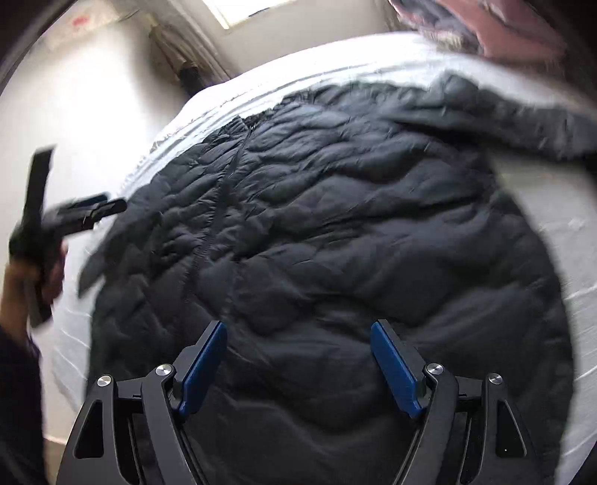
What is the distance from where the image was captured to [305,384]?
0.107 meters

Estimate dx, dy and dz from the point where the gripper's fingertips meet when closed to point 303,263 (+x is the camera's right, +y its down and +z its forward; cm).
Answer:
(0.2, -3.3, 2.4)

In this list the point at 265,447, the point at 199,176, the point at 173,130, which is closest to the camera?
the point at 265,447

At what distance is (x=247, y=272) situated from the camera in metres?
0.169

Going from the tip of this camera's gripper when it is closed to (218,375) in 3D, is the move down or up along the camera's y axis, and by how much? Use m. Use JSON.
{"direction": "down", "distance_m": 0.044}

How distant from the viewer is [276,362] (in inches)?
4.71

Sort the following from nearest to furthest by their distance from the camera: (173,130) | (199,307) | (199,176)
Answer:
(199,307) → (199,176) → (173,130)

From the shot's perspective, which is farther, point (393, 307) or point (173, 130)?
point (173, 130)

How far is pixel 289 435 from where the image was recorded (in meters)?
0.095

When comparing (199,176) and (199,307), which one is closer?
(199,307)

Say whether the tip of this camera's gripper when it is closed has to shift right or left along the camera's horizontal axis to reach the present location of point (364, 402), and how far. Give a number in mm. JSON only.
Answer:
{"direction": "right", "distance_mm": 30}

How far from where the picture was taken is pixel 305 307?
0.135m

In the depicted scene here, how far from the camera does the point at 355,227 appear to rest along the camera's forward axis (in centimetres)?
15.9

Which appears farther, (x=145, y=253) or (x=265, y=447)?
(x=145, y=253)

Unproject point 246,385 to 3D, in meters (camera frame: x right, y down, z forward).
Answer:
(-0.033, 0.079, 0.123)

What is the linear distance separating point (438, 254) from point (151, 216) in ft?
1.264

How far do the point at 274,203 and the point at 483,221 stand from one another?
179mm

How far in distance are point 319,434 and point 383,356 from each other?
0.172ft

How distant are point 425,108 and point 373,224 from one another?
18.7 cm

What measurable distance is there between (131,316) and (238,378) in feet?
0.568

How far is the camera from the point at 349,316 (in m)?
0.124

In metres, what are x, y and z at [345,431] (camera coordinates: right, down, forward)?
(0.023, 0.085, 0.087)

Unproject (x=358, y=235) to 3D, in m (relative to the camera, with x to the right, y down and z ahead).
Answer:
(0.041, -0.015, 0.153)

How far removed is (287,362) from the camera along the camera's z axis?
0.117 metres

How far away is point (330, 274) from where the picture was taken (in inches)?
5.57

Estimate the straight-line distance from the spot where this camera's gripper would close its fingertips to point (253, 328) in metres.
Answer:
0.033

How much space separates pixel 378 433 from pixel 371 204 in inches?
5.85
